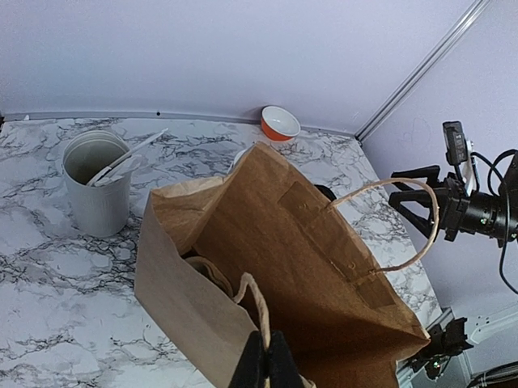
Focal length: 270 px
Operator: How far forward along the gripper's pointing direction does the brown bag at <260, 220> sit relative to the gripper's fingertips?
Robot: Something like 0.179 metres.
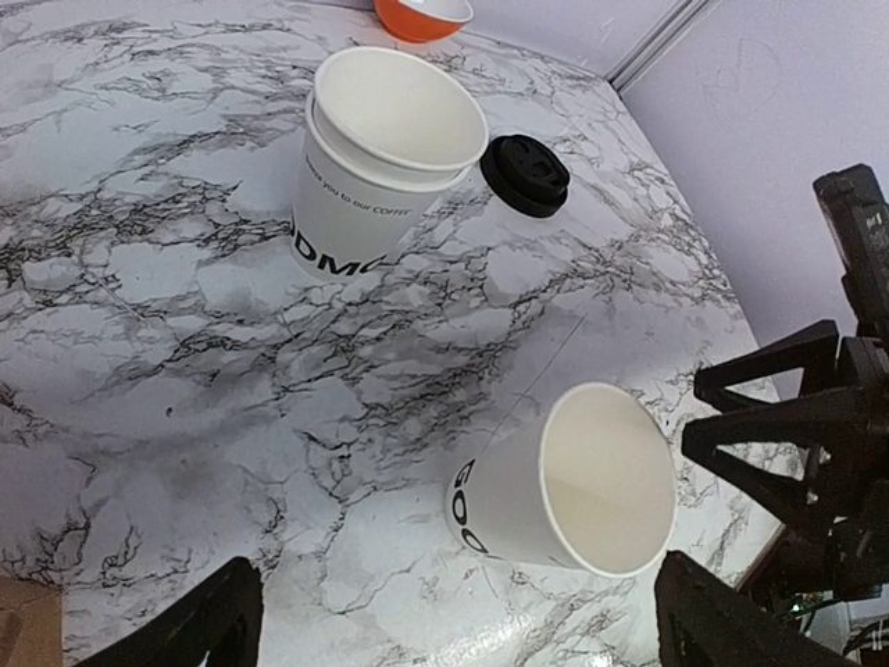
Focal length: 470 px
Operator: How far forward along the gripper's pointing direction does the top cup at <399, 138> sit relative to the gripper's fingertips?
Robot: Something like 0.200 metres.
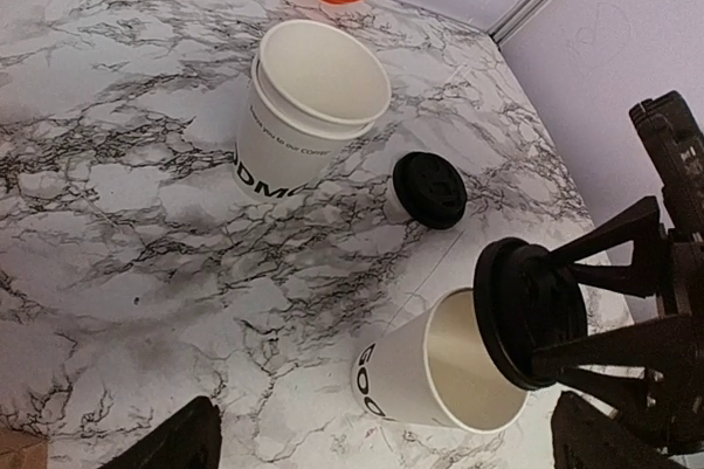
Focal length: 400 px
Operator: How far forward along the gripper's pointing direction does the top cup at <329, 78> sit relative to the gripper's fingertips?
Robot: Something like 0.217 metres.
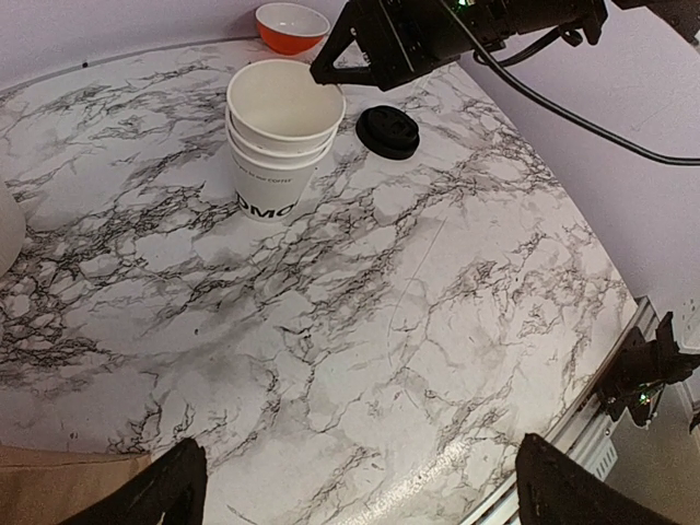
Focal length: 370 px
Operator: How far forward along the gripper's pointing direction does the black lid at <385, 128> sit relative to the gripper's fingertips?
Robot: Something like 0.431 metres.
